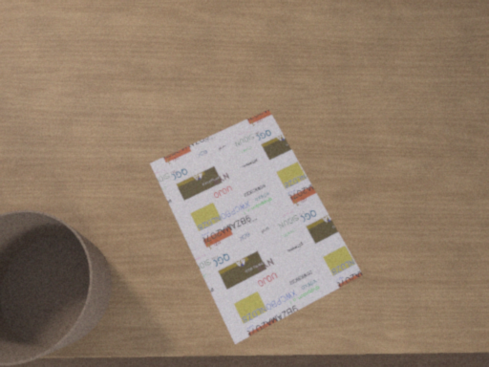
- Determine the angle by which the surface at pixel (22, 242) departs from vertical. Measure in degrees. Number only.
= 5
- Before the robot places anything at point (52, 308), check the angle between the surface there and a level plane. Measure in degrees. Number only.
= 0
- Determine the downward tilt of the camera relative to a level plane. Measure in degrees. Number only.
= 74
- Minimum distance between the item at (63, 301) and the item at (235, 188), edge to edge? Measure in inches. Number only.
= 4.5
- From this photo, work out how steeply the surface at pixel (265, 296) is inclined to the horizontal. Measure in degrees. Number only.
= 0
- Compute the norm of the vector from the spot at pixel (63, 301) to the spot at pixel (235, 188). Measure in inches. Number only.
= 11.6
